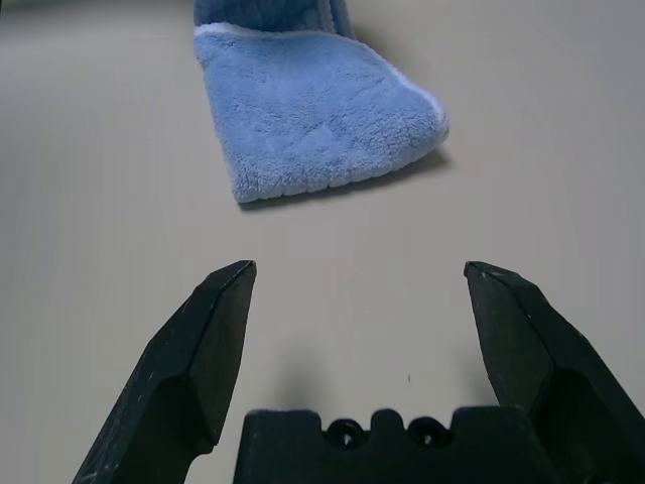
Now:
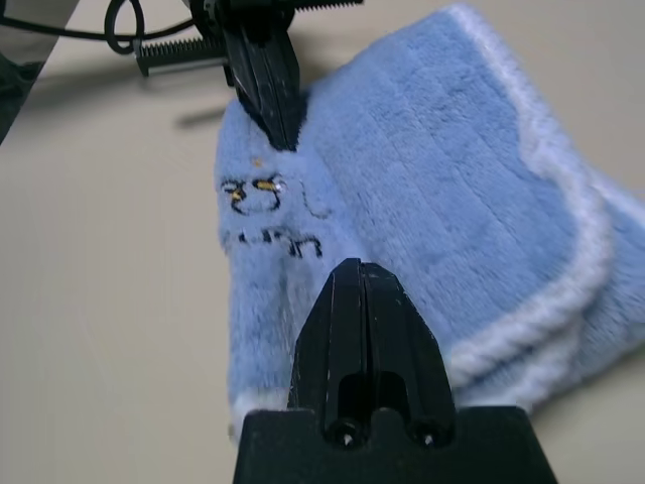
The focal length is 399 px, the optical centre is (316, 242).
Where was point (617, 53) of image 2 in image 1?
out of view
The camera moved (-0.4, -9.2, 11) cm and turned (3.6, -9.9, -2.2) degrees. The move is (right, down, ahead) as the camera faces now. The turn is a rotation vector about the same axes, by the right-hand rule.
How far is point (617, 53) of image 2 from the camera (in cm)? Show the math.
Match in image 1: out of view, so can't triangulate
Depth by eye ≈ 26.3 cm
